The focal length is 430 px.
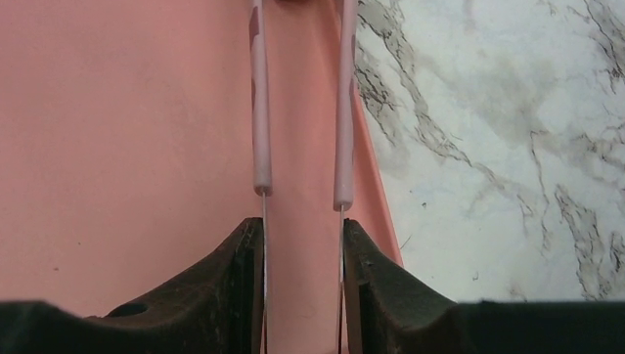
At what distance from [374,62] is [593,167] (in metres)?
0.13

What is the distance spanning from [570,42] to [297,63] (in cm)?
15.3

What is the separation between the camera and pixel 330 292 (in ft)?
0.61

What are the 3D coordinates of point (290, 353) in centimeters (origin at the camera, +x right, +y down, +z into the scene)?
(-0.9, 7.5, 18.2)

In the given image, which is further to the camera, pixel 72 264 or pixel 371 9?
pixel 371 9

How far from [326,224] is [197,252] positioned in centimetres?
5.6

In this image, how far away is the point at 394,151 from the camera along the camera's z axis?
20.2 centimetres

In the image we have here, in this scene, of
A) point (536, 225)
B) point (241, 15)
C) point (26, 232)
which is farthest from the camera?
point (536, 225)

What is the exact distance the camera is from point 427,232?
202 mm

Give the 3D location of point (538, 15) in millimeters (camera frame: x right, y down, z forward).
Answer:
(122, -87, 224)

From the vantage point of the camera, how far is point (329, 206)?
0.19m

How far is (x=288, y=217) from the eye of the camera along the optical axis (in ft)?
0.61

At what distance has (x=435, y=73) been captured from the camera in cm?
20.9

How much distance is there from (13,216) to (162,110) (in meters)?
0.07

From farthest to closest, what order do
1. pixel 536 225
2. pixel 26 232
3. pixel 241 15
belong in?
pixel 536 225 > pixel 241 15 > pixel 26 232

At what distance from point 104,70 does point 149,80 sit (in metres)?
0.02

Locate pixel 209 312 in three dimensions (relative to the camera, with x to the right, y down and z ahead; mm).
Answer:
(-17, 23, 72)

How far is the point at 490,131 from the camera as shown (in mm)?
213

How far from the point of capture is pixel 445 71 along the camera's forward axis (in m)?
0.21

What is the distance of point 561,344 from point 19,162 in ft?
0.63

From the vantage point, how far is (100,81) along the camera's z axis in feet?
0.58

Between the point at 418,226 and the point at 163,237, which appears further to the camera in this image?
the point at 418,226
